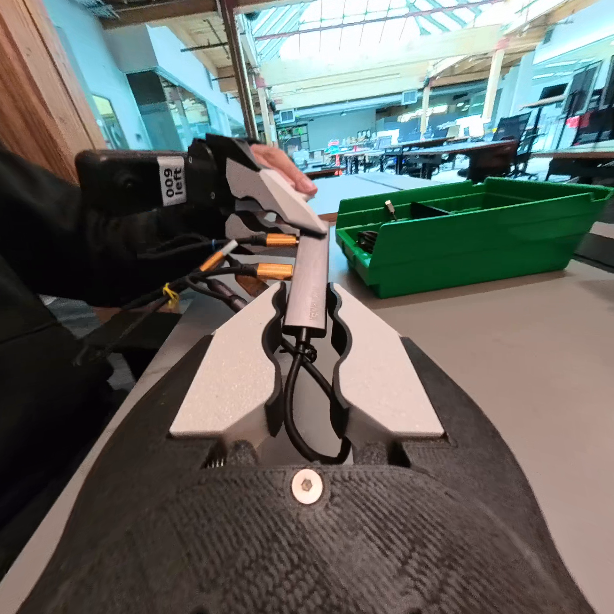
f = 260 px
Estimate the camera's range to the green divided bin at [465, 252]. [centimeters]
31.9 cm

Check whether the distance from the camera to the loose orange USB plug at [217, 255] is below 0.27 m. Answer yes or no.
Yes

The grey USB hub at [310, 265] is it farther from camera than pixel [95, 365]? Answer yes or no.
No

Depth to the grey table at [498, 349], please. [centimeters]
24.4 cm

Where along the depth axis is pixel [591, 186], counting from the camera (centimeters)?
31.9 cm

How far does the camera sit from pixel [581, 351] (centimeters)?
23.0 cm

